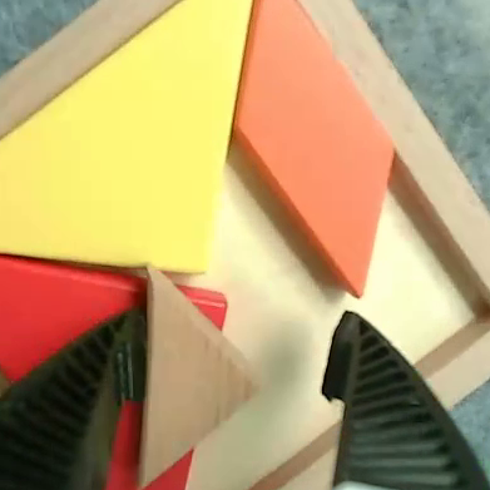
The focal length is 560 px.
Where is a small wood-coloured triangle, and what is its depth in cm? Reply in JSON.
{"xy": [191, 377], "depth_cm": 11.9}
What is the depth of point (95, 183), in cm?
11.8
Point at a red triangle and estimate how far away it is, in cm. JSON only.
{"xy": [23, 302], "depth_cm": 12.0}
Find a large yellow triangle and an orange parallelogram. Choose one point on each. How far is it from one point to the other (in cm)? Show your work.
Large yellow triangle: pixel (110, 159), depth ~ 11.8 cm
Orange parallelogram: pixel (310, 127), depth ~ 12.1 cm
Gap in the image plane ~ 4.3 cm
Depth gap = 12.1 - 11.8 = 0.3 cm
Distance = sqrt(gap in the image plane**2 + depth gap**2) = sqrt(4.3**2 + 0.3**2) = 4.3 cm
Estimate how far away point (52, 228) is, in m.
0.12
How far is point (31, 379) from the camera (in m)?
0.10
